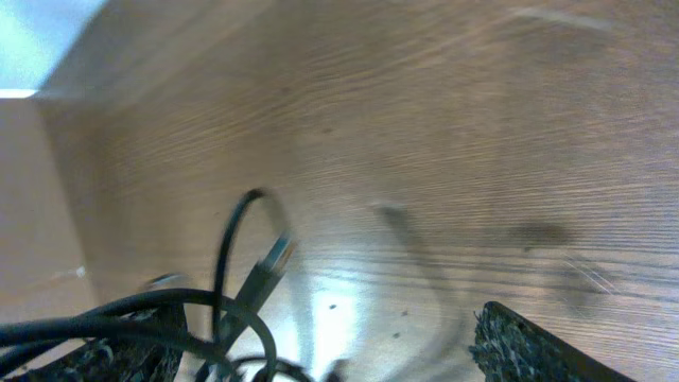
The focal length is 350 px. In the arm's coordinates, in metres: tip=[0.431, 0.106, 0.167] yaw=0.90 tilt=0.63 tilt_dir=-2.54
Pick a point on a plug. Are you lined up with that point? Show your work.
Plug: pixel (274, 263)
Spot straight below the gripper: (487, 187)
Gap right in the image ≈ -0.219 m
Gap up in the image ≈ -0.125 m
Image right, in the arm's axes = (cos(yaw), sin(yaw)) = (cos(0.90), sin(0.90)) = (0.622, 0.783)
Image up, in the arm's axes = (-sin(yaw), cos(yaw)) = (-0.783, 0.622)
Move = gap right × image right + gap up × image up = -0.219 × (0.622, 0.783) + (-0.125) × (-0.783, 0.622) = (-0.038, -0.249) m
Goal = tip + move = (0.431, 0.106) + (-0.038, -0.249) = (0.393, -0.143) m
Length of the move = √((-0.038)² + (-0.249)²) = 0.252 m
Lined up (within 0.02 m)? 0.252 ≥ 0.02, so no
